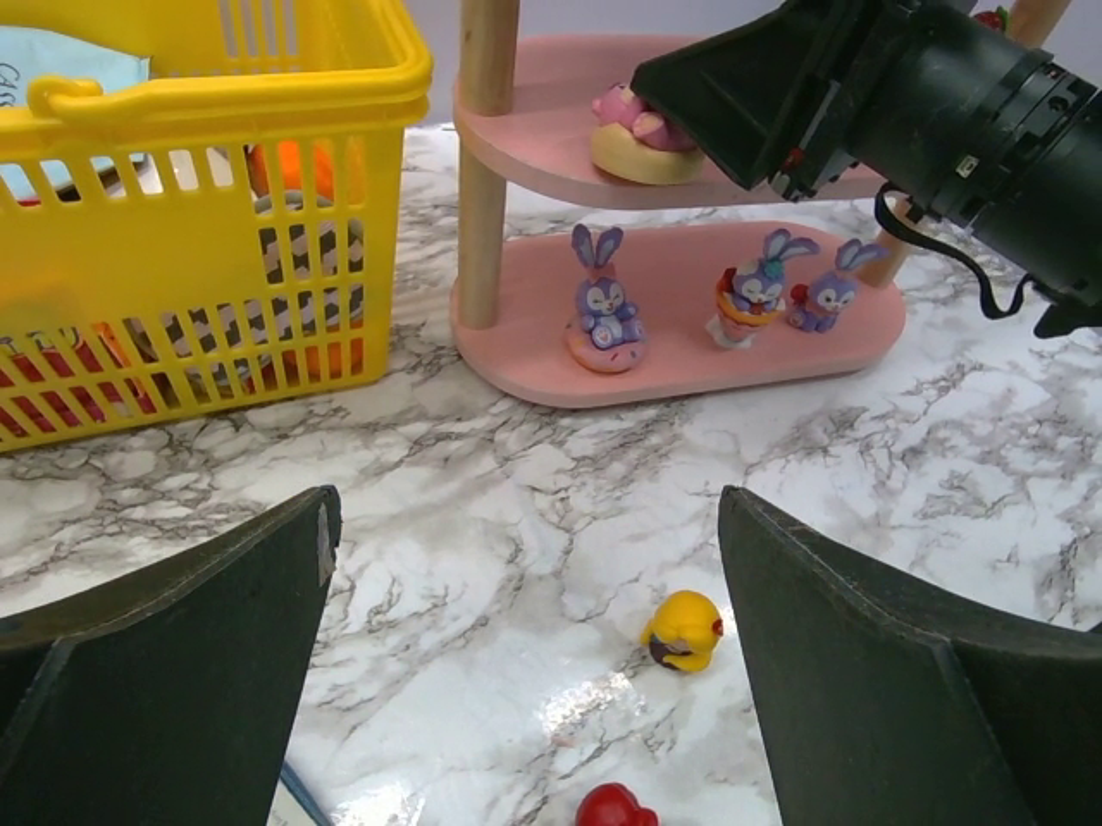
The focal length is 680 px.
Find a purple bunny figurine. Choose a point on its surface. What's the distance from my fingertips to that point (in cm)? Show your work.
Where the fingertips would meet: at (526, 506), depth ≈ 14.9 cm
Purple bunny figurine: at (820, 300), depth ≈ 51.9 cm
Forward = object depth - fingertip depth = 51.9 - 14.9 = 37.0 cm
Right of the fingertips ≈ 21.1 cm
Down from the fingertips ≈ -11.2 cm
Straight-line distance = sqrt(forward^2 + right^2 + down^2) = sqrt(37.0^2 + 21.1^2 + (-11.2)^2) = 44.0 cm
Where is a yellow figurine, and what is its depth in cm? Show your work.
Location: (682, 632)
Edge pixels: (656, 613), (712, 650)
Apparent size = sqrt((712 - 656)^2 + (650 - 613)^2) = 67 px
True size ≈ 3.5 cm
Distance = focal length * true size / apparent size = 680 * 3.5 / 67 = 35.5 cm
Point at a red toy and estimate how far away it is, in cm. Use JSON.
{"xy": [613, 795], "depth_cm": 30.9}
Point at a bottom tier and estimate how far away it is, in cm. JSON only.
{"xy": [672, 267], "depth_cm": 57.6}
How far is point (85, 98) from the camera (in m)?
0.255
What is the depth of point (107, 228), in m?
0.315
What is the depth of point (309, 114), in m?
0.292
